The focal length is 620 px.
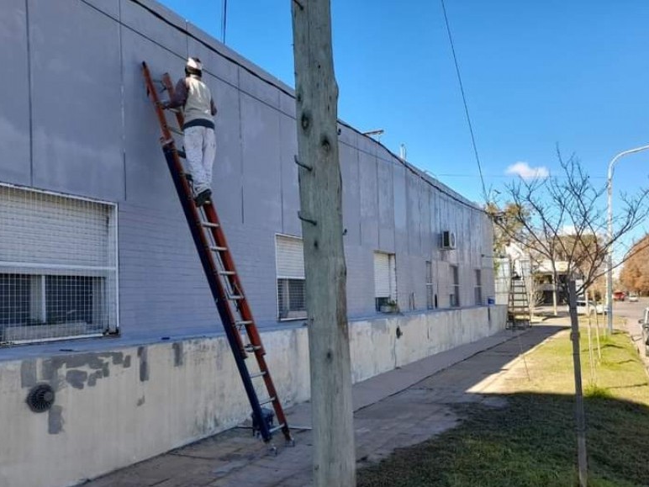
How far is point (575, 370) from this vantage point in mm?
5956

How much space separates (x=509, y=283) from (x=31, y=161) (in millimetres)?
31950

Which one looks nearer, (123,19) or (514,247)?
(123,19)

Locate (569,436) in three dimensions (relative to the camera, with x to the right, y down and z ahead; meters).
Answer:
(2.93, 2.31, 7.44)

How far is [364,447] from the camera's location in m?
7.23

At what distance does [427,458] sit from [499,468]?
75cm

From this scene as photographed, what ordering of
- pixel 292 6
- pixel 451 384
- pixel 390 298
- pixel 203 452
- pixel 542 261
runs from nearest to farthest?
pixel 292 6
pixel 203 452
pixel 542 261
pixel 451 384
pixel 390 298

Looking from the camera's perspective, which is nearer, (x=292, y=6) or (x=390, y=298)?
(x=292, y=6)

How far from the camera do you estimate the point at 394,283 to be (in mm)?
16225

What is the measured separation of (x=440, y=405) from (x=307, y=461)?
382 centimetres

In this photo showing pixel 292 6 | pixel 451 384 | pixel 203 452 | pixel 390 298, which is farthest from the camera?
pixel 390 298

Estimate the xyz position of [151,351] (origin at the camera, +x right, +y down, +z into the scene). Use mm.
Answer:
(-1908, 1189, 6897)

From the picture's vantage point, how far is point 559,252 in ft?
24.1

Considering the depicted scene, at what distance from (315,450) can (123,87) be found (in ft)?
16.6

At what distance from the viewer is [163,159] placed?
785 centimetres

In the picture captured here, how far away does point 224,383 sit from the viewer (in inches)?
321

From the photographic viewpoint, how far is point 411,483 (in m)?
5.61

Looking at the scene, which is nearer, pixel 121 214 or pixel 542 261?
pixel 121 214

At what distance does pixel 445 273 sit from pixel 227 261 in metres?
14.6

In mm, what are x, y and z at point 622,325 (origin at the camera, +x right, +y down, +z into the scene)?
(15642, 4280, 32634)

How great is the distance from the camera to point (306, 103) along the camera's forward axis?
4341 mm

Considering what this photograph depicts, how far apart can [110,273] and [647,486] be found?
594 centimetres

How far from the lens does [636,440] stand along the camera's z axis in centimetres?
749
